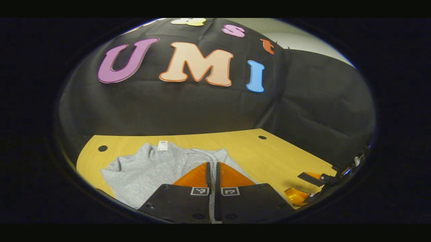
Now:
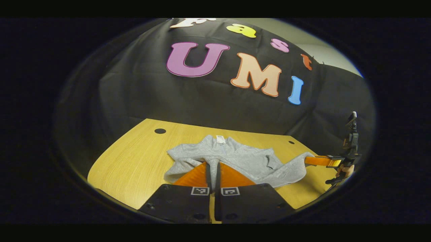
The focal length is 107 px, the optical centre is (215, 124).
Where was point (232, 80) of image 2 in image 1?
[161, 75]
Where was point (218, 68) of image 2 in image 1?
[145, 64]
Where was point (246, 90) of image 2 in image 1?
[184, 84]
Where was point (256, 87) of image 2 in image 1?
[197, 78]
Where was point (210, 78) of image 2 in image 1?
[138, 78]
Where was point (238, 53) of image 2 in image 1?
[172, 43]
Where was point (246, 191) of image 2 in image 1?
on the gripper
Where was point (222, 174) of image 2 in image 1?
on the gripper
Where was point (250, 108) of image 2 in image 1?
[192, 102]
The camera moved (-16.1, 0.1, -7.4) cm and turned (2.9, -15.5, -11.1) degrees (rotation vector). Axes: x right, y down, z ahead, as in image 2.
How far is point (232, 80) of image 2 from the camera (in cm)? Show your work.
Same point in image 1: (161, 75)
Lens distortion: too large to triangulate
Estimated depth ≈ 55.4 cm
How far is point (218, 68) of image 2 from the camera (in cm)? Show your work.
Same point in image 1: (145, 64)
Lens distortion: too large to triangulate
Estimated depth ≈ 52.4 cm
